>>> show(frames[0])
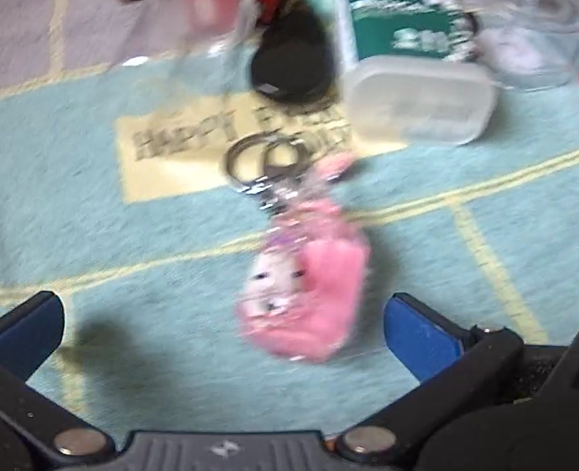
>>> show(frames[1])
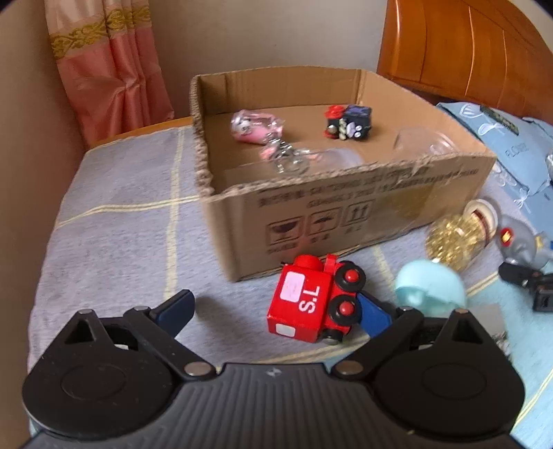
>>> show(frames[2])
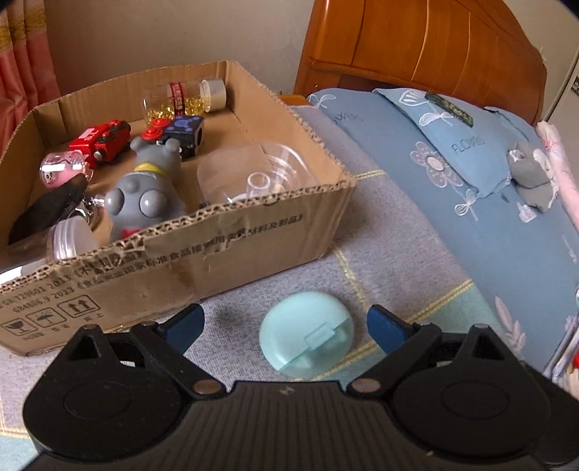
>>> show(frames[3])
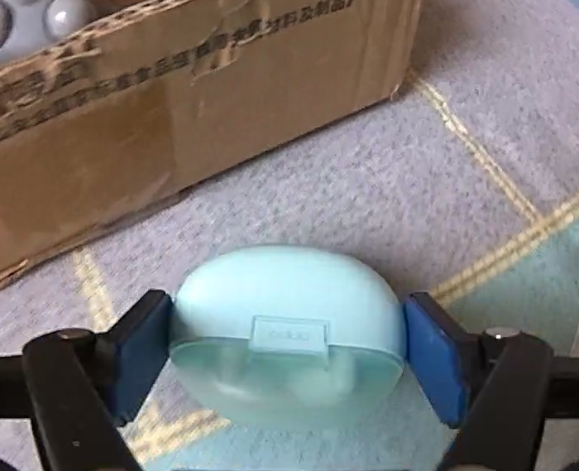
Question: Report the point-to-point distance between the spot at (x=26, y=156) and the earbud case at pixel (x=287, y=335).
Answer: I get 7.8 centimeters.

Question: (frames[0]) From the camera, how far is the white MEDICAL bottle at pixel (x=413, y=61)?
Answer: Its depth is about 17.4 centimeters.

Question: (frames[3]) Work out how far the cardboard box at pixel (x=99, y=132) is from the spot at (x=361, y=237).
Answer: I'd say 9.1 centimeters.

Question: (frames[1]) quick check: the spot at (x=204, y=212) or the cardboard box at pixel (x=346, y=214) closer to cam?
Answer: The spot at (x=204, y=212), by the look of it.

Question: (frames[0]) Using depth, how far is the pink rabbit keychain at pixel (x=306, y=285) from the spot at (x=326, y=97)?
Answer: That's roughly 10.9 centimeters.

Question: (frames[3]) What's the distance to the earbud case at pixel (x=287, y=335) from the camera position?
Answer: It's roughly 13.5 centimeters from the lens.

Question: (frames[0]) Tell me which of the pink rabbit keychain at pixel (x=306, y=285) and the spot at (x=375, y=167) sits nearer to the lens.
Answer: Looks like the pink rabbit keychain at pixel (x=306, y=285).

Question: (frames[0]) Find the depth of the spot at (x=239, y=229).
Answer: The depth is 17.6 centimeters.

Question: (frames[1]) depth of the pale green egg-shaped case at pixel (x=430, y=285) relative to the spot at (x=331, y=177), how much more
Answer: Around 2.3 centimeters deeper.

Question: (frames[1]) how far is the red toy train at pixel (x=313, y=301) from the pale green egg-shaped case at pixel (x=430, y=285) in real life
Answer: The distance is about 8.4 centimeters.

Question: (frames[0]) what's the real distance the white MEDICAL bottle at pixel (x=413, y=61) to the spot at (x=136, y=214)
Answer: My estimate is 11.9 centimeters.

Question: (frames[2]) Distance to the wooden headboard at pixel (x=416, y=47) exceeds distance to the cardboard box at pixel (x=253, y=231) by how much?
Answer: Approximately 47.4 centimeters.

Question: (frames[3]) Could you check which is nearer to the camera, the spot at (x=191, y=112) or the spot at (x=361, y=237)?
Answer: The spot at (x=191, y=112) is in front.

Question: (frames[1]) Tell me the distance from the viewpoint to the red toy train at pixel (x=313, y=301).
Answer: The depth is 12.8 centimeters.

